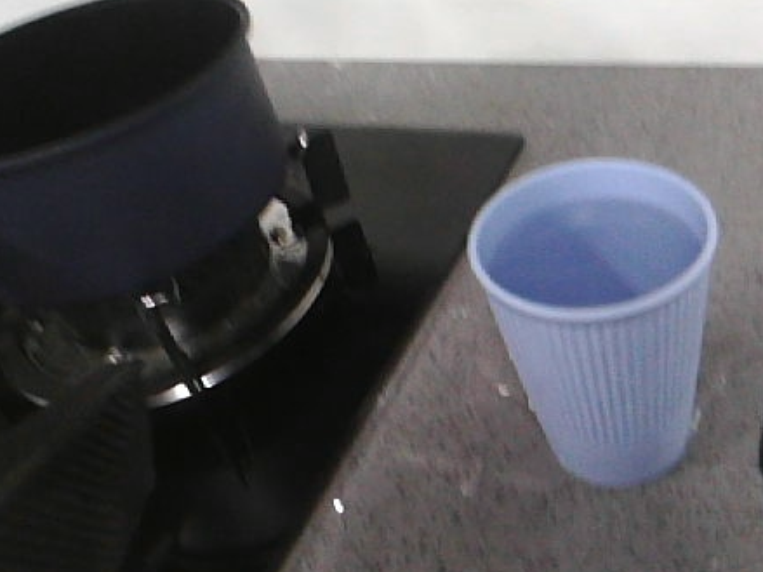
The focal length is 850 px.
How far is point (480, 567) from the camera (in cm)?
31.1
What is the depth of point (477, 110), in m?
0.577
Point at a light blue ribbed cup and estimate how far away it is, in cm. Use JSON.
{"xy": [591, 251], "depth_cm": 33.1}
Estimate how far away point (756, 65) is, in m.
0.555
